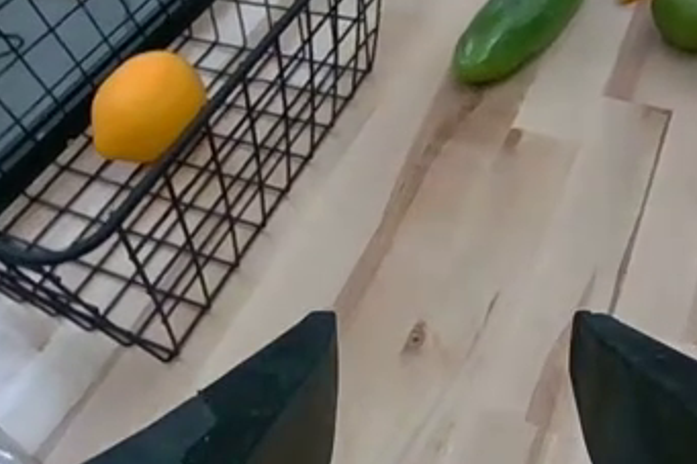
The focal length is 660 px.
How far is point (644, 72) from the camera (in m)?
0.425
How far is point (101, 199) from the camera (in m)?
0.409
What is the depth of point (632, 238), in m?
0.346
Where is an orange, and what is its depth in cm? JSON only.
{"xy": [152, 97], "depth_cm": 38.7}
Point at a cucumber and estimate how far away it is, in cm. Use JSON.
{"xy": [524, 15], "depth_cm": 42.4}
